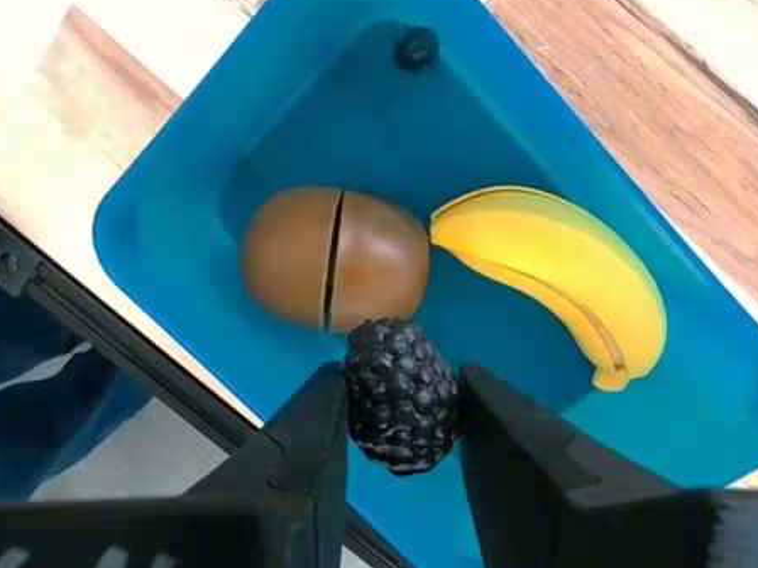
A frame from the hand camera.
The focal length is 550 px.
After turning the image 90 degrees clockwise, is the dark berry below or above the teal tupperware?
A: below
B: above
Answer:
A
Is the teal tupperware closer to the image's left edge than to its right edge?
A: yes
B: no
Answer:
A
From this camera angle, which side of the yellow banana should you avoid searching to find the dark berry: left or right?
A: right
B: left
Answer:
A
Facing the lens head-on, would the yellow banana be off to your left or right?
A: right
B: left
Answer:
B
